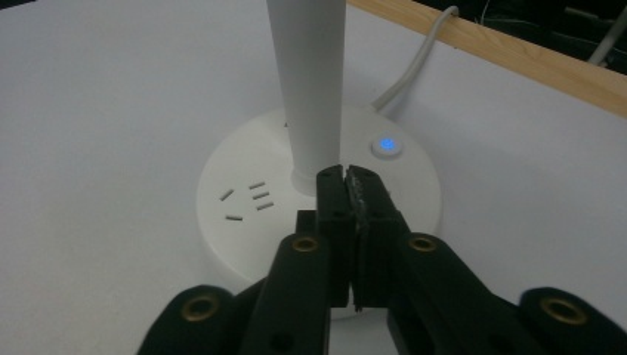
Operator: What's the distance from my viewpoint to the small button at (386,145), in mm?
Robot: 160
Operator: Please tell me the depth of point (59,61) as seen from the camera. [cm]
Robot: 28.4
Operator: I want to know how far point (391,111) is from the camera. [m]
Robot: 0.227
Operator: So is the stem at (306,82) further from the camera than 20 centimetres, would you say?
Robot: no
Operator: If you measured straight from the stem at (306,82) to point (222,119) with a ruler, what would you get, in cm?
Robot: 13.9
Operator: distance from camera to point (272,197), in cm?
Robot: 14.6
